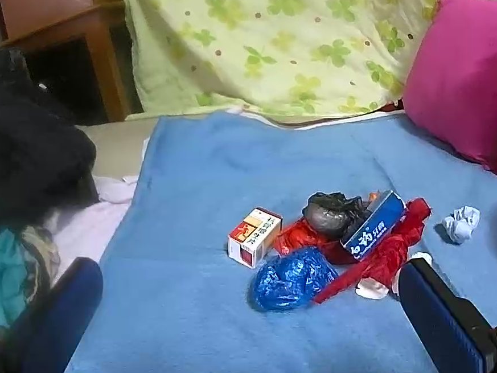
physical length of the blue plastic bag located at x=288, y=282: 10.1 cm
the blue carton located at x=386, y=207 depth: 39.3 cm
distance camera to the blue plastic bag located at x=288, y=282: 38.9 cm
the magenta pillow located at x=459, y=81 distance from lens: 61.2 cm
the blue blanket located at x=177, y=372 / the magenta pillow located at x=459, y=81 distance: 70.9 cm
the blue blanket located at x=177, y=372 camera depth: 34.4 cm
